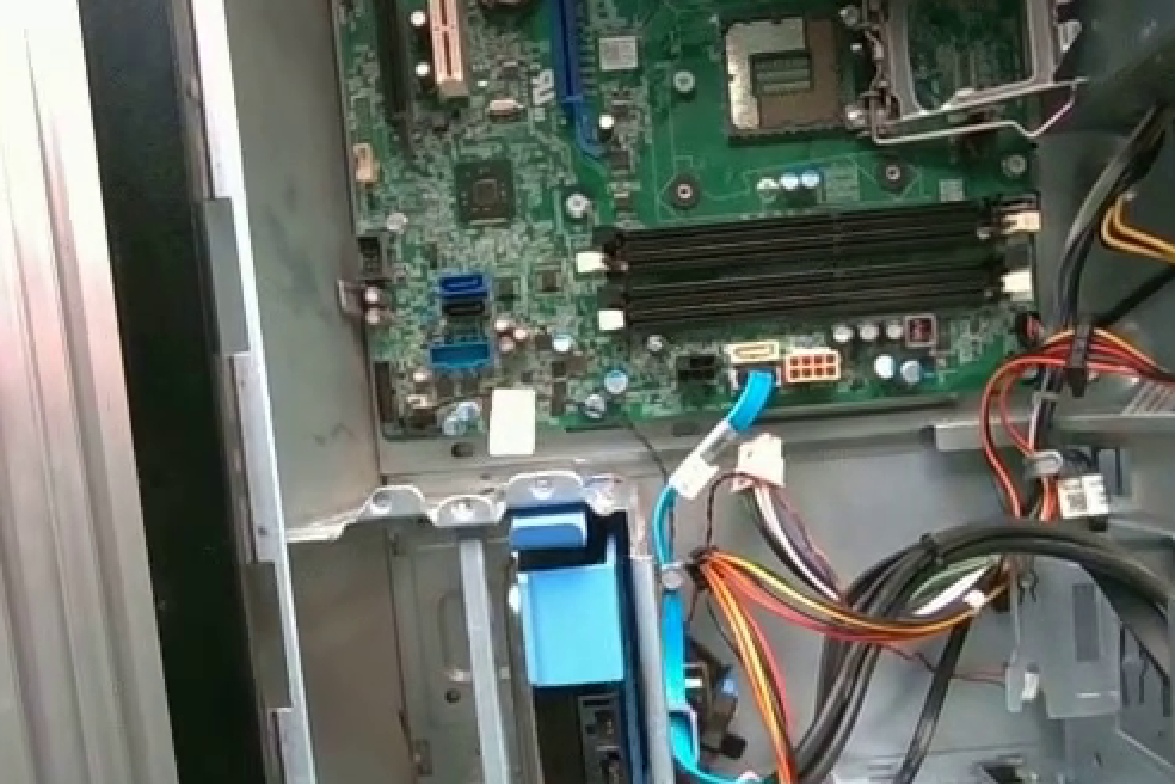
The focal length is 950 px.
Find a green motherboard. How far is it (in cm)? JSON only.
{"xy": [624, 201], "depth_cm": 34.3}
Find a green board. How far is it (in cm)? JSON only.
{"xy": [476, 194], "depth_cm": 34.3}
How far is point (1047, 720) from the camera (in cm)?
37.2
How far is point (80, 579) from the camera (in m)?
0.38
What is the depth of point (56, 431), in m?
0.38
